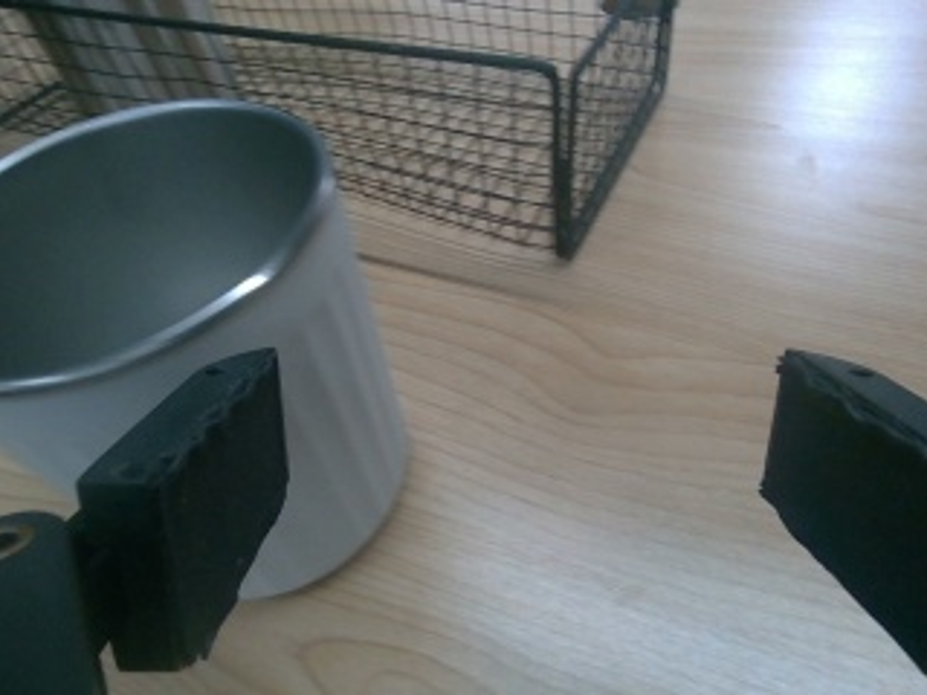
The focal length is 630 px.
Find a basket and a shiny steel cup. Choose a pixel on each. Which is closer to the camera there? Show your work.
Basket: at (479, 102), depth ≈ 33.4 cm
Shiny steel cup: at (137, 253), depth ≈ 16.7 cm
Compare the depths: 16.7 < 33.4
Closer: shiny steel cup
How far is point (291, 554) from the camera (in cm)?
15.2
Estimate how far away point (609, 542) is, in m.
0.173
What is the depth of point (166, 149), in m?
0.155
